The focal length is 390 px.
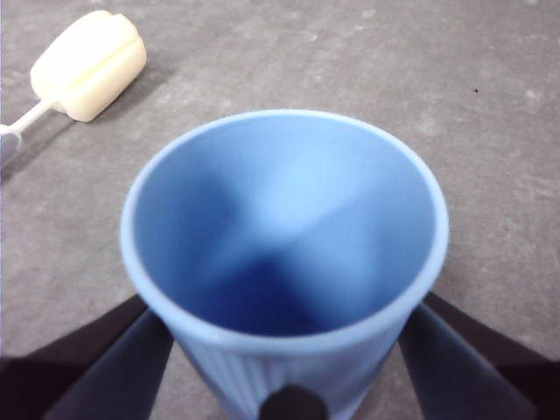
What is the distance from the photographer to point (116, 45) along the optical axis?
27.6cm

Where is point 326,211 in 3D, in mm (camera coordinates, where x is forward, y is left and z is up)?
(130, -13, -1)

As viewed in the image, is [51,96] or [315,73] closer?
[51,96]

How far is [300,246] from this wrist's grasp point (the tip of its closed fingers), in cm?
1.5

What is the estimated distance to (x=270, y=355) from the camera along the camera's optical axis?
0.218ft

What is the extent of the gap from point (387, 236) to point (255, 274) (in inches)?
2.18

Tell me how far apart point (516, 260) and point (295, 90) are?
0.19 metres

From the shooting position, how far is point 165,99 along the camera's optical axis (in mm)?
301

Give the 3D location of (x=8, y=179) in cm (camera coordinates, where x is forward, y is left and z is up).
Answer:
(25.6, 18.0, 1.9)

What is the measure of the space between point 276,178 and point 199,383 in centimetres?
10.6

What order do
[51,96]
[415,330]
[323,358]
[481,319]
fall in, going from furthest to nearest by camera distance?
[51,96] > [481,319] > [415,330] > [323,358]

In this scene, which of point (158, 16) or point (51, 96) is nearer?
point (51, 96)

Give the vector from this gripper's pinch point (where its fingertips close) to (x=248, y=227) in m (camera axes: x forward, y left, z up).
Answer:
(0.001, 0.013, 0.020)

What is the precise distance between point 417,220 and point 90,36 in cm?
26.8

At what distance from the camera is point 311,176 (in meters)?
0.12

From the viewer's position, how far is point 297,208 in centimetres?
13.3

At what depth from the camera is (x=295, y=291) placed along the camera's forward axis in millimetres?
153

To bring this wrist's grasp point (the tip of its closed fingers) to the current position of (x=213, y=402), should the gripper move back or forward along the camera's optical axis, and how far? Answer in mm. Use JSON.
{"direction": "forward", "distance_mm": 37}

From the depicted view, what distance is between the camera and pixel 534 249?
0.21 meters

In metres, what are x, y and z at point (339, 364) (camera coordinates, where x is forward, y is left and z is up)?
(0.074, -0.010, -0.029)

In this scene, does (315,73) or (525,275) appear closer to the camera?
(525,275)

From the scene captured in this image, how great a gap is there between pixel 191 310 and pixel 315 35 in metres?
0.30

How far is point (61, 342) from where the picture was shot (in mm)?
86

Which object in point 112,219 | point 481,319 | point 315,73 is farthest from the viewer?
point 315,73

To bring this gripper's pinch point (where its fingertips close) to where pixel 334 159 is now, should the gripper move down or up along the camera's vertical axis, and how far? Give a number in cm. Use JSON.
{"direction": "up", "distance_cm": 4.1}

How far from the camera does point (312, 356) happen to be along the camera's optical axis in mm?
67

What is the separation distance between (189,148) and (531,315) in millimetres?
176
